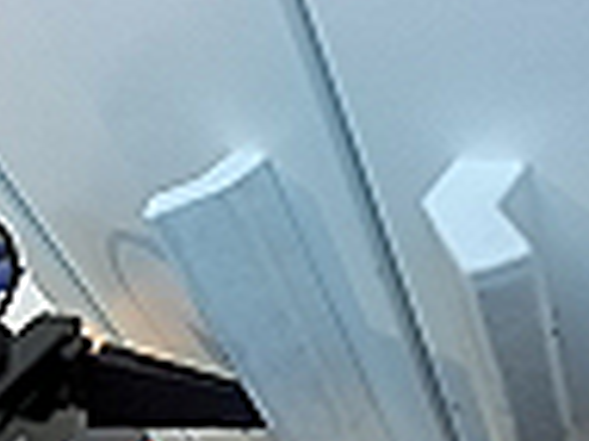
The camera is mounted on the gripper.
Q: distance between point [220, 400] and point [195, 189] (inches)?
3 in or so.
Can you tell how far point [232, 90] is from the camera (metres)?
That's 0.13 m.
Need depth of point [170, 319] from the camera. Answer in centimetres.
Maybe 28 cm.
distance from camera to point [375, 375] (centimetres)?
Approximately 16 cm.
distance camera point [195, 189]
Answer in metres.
Estimated at 0.13 m.
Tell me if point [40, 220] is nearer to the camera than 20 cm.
no
